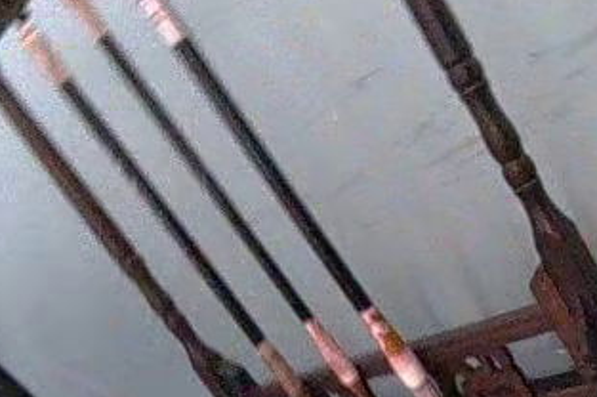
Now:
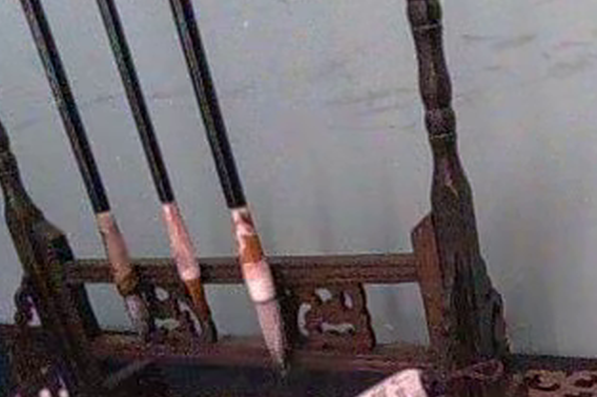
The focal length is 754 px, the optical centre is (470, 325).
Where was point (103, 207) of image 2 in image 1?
[260, 338]
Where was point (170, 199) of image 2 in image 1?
[310, 318]
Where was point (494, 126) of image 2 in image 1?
[595, 131]
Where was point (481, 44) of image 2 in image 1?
[553, 56]
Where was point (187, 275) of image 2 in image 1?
[348, 379]
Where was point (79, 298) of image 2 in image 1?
out of view
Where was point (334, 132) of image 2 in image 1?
[446, 188]
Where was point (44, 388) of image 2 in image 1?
out of view
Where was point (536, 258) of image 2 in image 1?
out of view
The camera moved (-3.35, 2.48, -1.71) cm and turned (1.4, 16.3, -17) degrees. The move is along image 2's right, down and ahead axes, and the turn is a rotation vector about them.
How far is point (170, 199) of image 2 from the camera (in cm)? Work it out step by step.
In image 1: (310, 318)
Lens distortion: small
Corrected for the turn = (310, 318) rotated by (-1.4, -16.3, 17) degrees = (76, 251)
Parallax in x = 76 - 170 = -94 px
Pixels from centre = 76 - 470 = -394 px
Depth = (focal length * move right - pixels from centre * move ahead) / parallax = (754 * (-3.35) - (-394) * (-1.71)) / (-94) = (-2525.9 - 673.74) / (-94) = -3199.64 / (-94) = 34.0 cm
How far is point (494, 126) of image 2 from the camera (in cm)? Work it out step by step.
In image 1: (595, 131)
Lens distortion: small
Corrected for the turn = (595, 131) rotated by (-1.4, -16.3, 17) degrees = (430, 166)
Parallax in x = 430 - 494 = -64 px
Pixels from centre = 430 - 470 = -40 px
Depth = (focal length * move right - pixels from centre * move ahead) / parallax = (754 * (-3.35) - (-40) * (-1.71)) / (-64) = (-2525.9 - 68.4) / (-64) = -2594.3 / (-64) = 40.5 cm
